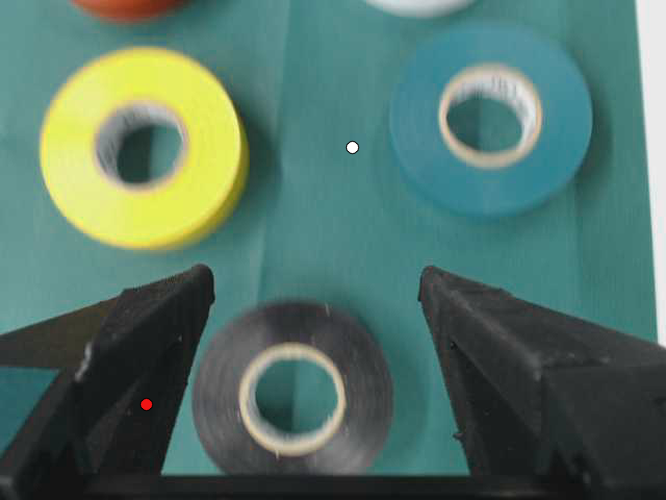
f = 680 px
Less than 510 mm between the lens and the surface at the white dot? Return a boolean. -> True
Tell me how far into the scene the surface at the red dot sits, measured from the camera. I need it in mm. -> 125 mm
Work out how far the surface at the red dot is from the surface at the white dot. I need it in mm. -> 160 mm
